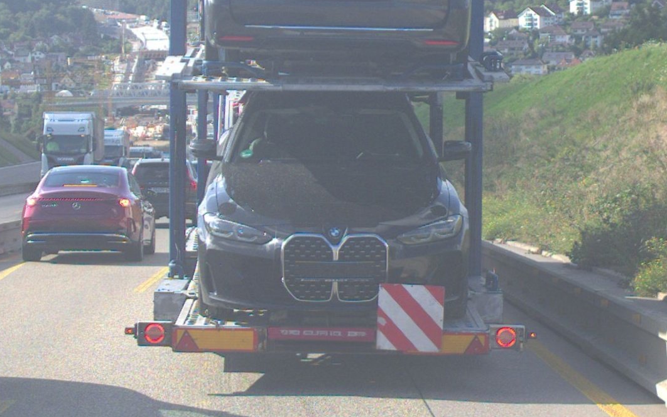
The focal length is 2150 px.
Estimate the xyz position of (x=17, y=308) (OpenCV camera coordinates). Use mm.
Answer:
(-3195, 1007, 21739)

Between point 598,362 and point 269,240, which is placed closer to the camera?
point 269,240

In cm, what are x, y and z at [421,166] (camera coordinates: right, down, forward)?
(59, -28, 1441)

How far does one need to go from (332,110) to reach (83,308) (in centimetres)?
687

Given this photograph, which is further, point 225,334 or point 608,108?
point 608,108

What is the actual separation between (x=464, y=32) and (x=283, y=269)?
2007 millimetres

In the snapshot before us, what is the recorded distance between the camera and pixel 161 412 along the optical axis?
1303cm

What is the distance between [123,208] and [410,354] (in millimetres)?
18370

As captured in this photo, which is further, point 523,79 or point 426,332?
point 523,79

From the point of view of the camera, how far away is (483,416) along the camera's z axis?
1299 cm

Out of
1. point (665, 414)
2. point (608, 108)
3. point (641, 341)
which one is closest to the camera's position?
point (665, 414)

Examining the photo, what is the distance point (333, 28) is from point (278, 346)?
2.19 meters

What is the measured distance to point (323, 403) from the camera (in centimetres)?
1355

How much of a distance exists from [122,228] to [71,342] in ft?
45.2

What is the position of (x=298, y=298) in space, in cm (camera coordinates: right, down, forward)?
(-22, 58, 1386)

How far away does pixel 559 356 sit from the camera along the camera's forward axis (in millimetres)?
16730

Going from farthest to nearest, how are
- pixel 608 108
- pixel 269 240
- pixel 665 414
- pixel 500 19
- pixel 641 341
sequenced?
pixel 608 108 > pixel 500 19 > pixel 641 341 > pixel 269 240 > pixel 665 414

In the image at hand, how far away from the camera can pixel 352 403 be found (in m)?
13.5

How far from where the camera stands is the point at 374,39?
46.9 feet

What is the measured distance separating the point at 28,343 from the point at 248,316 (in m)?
4.14

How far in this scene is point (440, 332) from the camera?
13605mm

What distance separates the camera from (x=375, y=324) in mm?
15392

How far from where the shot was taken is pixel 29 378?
593 inches
